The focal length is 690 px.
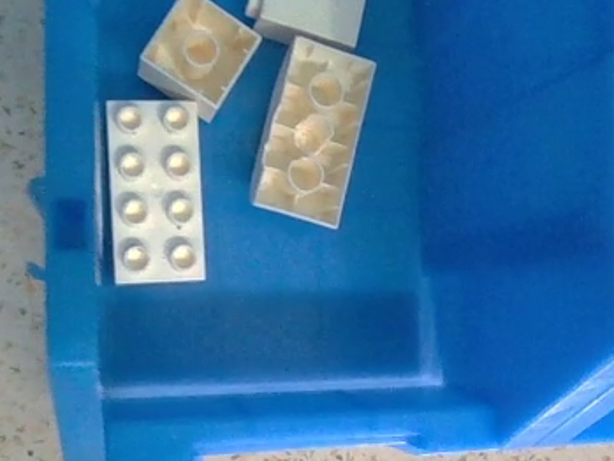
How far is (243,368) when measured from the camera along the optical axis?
259 mm

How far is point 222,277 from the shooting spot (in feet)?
0.857

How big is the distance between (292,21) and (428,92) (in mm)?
63

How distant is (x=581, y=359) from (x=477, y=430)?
0.046 meters

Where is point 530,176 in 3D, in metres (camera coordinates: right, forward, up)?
(0.072, 0.232, 0.017)

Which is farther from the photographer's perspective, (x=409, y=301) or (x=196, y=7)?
(x=409, y=301)

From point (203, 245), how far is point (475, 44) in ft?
0.406

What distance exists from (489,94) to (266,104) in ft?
0.271

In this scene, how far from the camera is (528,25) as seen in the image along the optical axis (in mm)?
237

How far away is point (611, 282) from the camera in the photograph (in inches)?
7.46

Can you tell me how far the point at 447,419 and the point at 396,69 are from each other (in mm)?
144

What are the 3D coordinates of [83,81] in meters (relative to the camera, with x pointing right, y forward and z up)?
(-0.049, 0.149, 0.032)

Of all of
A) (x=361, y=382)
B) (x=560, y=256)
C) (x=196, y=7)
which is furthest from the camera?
(x=361, y=382)

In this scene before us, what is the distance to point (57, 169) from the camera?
0.146 metres

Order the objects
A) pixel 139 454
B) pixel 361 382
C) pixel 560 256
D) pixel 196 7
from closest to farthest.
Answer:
pixel 139 454
pixel 560 256
pixel 196 7
pixel 361 382

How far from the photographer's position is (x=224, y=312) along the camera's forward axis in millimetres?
259

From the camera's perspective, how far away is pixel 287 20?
0.266 metres

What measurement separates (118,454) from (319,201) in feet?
0.374

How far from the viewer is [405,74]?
0.293m

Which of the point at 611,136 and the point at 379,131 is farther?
the point at 379,131

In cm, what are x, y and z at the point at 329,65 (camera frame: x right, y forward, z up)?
(0.8, 26.1, 6.0)

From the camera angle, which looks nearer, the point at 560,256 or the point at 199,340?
the point at 560,256

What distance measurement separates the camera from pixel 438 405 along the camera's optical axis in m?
0.228
